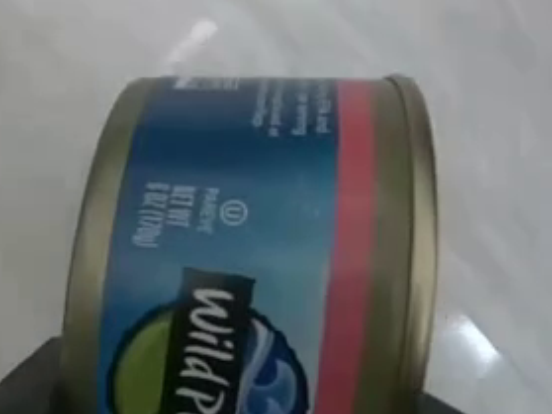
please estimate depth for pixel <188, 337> I'd estimate 0.080 m.
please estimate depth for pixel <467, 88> I'd estimate 0.208 m.
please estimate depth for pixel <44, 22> I'd estimate 0.190 m.
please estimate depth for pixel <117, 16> I'd estimate 0.192 m.
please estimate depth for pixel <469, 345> I'd estimate 0.215 m.
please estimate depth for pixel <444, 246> I'd estimate 0.211 m.
